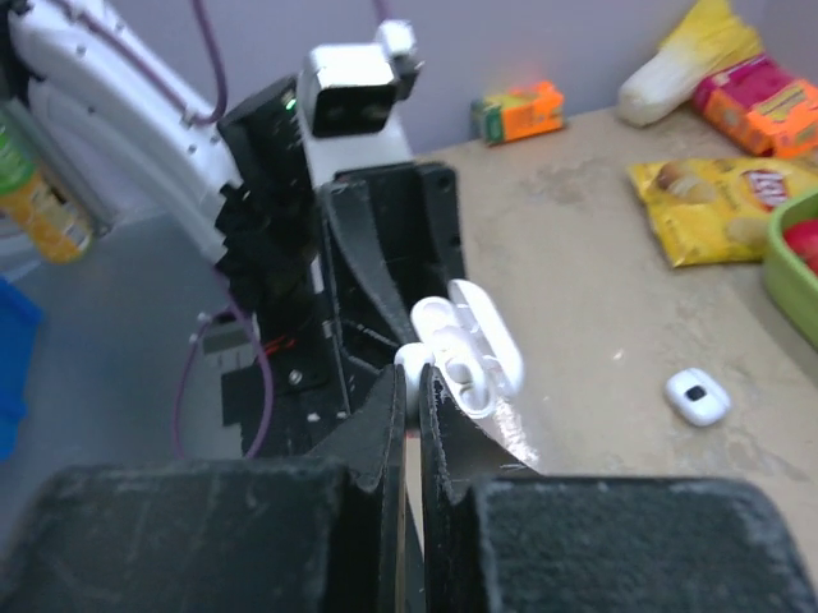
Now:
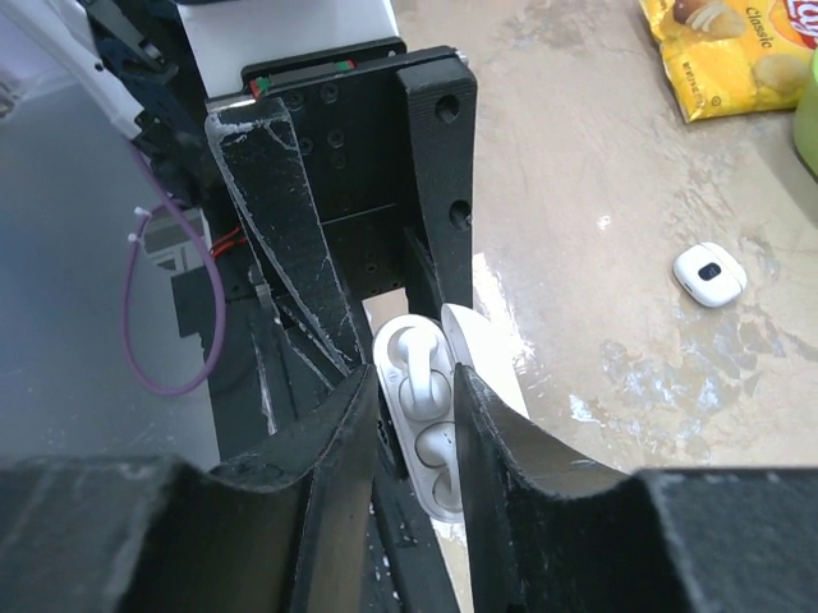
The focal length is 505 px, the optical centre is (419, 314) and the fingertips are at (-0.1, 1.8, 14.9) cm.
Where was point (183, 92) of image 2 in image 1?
[275, 234]
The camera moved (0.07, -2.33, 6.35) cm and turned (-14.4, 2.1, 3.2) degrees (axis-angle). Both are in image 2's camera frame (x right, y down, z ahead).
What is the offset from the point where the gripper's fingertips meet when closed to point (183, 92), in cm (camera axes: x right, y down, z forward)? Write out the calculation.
Same point in image 1: (275, 234)
Lens distortion: small
With the camera's turn undone = (275, 234) rotated by (14.4, -2.1, -3.2) degrees = (235, 103)
Disparity in x = 235 - 183 = 52 px
Pixels from centre = 235 - 419 = -184 px
Depth = (focal length * move right - pixels from centre * move ahead) / disparity = (505 * 0.07 - (-184) * 6.35) / 52 = (35.35 - (-1168.4)) / 52 = 1203.75 / 52 = 23.1 cm
Right of the camera ~ -10.9 cm
Down from the camera ~ -10.3 cm
From the fingertips = (right, down, depth) - fingertips = (-10.9, -10.3, 23.1) - (-0.1, 1.8, 14.9) = (-10.8, -12.1, 8.2) cm
Would closing now pinch that exact spot? no
